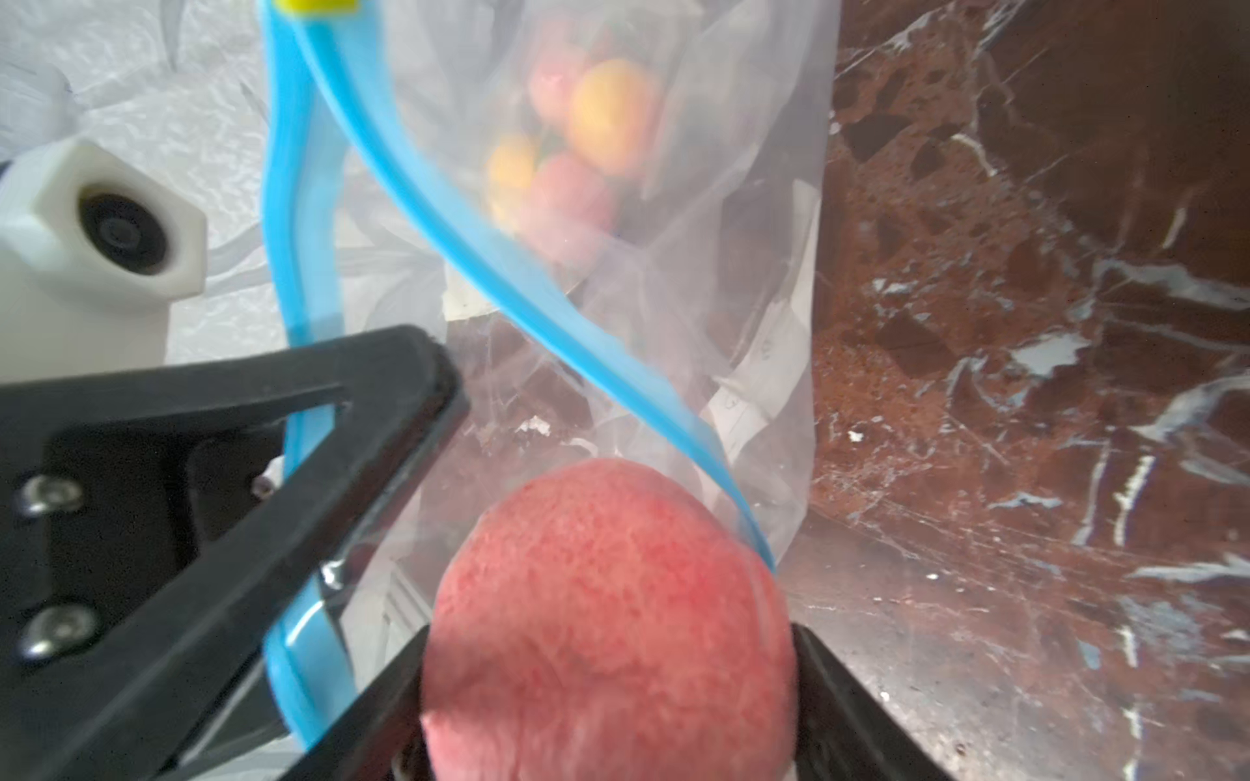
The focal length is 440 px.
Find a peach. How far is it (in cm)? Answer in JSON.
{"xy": [609, 623], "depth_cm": 7.3}
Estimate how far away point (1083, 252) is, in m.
0.173
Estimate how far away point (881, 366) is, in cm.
21.9
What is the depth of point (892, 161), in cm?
22.3
